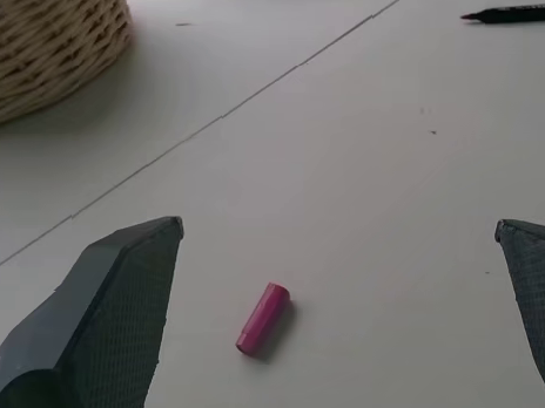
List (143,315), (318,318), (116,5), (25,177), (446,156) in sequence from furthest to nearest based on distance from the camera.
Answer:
(116,5)
(25,177)
(446,156)
(318,318)
(143,315)

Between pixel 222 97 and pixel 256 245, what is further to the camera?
pixel 222 97

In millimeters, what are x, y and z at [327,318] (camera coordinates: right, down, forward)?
(23, 48, 196)

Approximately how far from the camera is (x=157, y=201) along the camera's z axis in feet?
0.85

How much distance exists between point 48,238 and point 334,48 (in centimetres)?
22.2

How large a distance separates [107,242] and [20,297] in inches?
7.09

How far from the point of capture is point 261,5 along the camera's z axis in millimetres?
391

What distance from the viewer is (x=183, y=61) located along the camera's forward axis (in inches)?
13.74

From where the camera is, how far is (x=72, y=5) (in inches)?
12.41

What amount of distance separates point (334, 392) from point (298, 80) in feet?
0.67

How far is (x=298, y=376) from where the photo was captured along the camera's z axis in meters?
0.18

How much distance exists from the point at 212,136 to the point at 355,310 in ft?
0.47

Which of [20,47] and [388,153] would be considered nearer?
[388,153]

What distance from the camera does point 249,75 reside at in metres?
0.32

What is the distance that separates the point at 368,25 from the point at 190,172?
18.2cm

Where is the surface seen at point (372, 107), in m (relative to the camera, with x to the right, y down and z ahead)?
(0.062, -0.059, 0.280)

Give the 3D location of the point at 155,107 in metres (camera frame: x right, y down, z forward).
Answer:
(-0.078, -0.066, 0.316)

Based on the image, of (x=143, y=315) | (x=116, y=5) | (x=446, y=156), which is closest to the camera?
(x=143, y=315)

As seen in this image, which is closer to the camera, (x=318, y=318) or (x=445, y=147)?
(x=318, y=318)

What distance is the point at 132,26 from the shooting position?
1.241 feet

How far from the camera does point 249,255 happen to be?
223mm

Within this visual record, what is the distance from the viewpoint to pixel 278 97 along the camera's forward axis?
301 millimetres

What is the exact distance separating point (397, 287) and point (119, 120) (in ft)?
0.70
